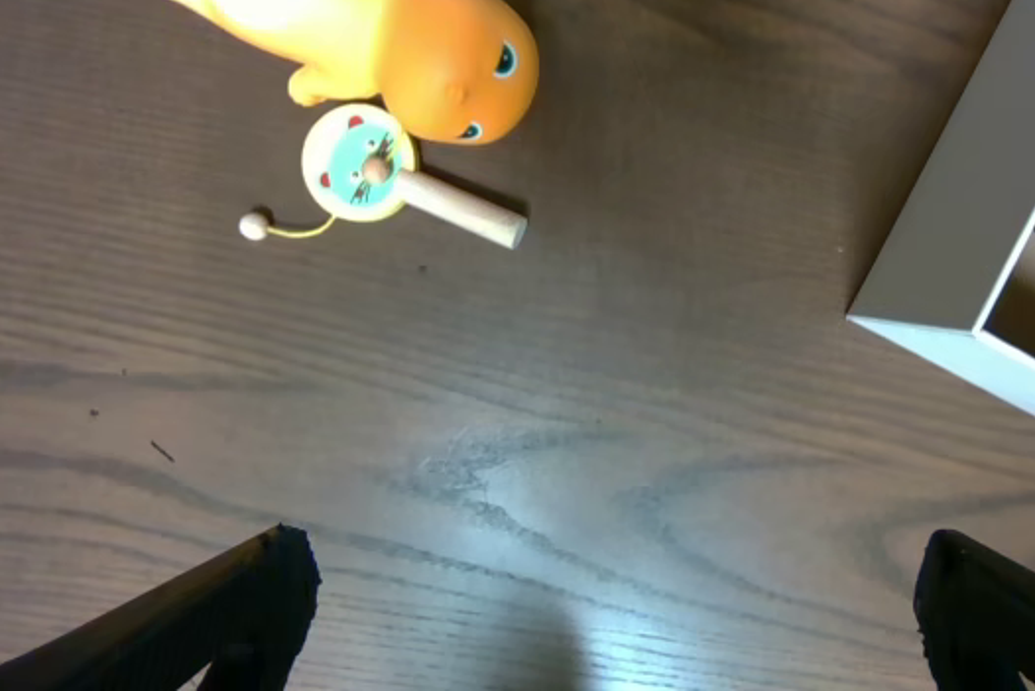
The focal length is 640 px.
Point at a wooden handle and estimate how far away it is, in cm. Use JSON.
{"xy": [429, 195], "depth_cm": 27.6}
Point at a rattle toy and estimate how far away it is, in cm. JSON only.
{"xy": [359, 160], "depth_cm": 27.6}
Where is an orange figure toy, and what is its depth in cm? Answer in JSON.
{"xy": [426, 42], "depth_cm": 22.1}
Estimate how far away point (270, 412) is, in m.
0.29
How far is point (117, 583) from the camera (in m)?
0.30
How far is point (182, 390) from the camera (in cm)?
29.2
